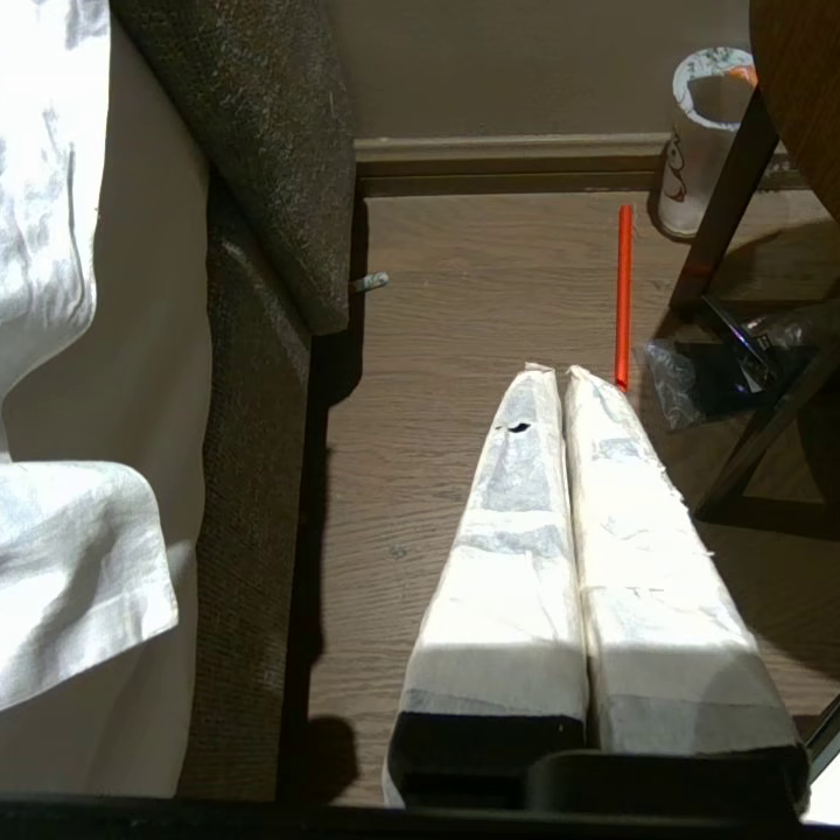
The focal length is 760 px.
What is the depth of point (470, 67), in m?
0.721
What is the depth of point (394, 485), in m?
0.753
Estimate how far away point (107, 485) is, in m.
0.207
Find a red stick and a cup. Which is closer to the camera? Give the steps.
Red stick: pixel (624, 291), depth ≈ 82.6 cm
Cup: pixel (707, 128), depth ≈ 67.8 cm
Compare the depths: 67.8 < 82.6
Closer: cup
